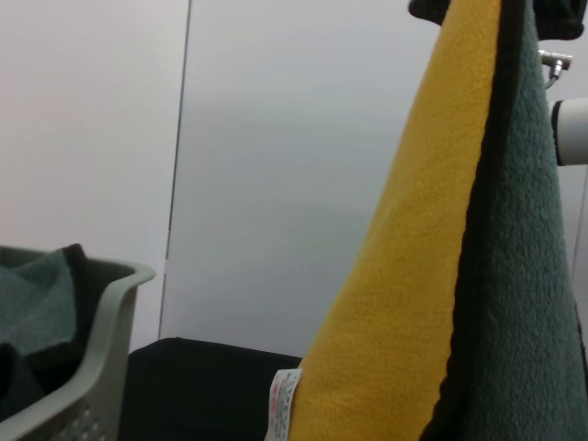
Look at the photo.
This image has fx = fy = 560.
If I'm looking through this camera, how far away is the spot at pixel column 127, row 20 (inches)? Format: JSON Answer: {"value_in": 26.9}
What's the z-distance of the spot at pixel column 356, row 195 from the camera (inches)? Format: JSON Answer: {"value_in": 31.7}
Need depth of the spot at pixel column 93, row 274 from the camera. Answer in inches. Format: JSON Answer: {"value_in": 11.5}
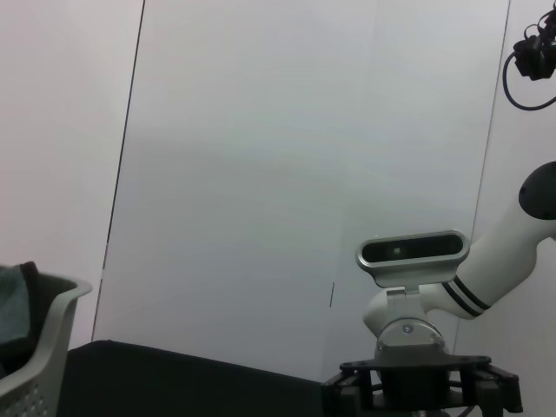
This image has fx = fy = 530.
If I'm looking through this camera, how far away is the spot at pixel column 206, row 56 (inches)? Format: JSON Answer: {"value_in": 35.7}
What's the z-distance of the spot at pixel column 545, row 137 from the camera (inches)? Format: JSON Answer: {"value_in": 49.2}
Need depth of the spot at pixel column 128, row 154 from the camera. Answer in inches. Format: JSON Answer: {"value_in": 35.5}
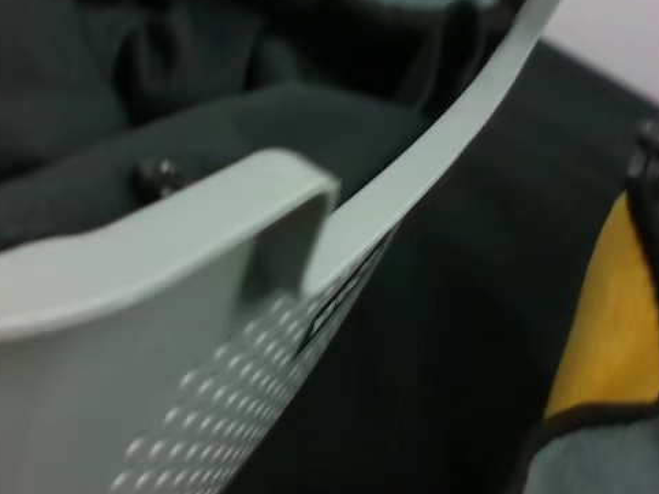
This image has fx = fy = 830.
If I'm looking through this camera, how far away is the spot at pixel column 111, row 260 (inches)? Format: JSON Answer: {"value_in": 3.5}
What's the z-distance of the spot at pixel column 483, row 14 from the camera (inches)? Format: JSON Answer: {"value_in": 11.6}
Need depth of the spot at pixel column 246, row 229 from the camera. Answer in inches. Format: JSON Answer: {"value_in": 4.1}
